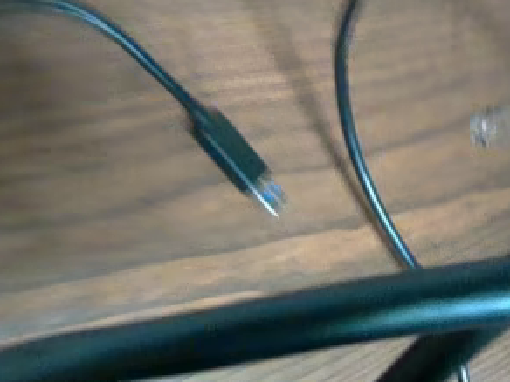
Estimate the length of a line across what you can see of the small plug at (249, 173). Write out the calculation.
Actual size ≈ 4.8 cm
Opposite edges: (195, 110), (280, 210)
Apparent size = √((280 - 195)² + (210 - 110)²) = 131 px
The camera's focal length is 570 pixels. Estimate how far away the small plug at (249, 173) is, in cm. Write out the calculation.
Depth = focal length · actual size / apparent size = 570 · 4.8 / 131 = 20.9 cm
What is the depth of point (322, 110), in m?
0.230
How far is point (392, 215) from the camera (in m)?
0.242
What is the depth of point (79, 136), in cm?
18.6
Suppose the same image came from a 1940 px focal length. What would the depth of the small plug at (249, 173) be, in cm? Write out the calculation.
Depth = focal length · actual size / apparent size = 1940 · 4.8 / 131 = 71.1 cm
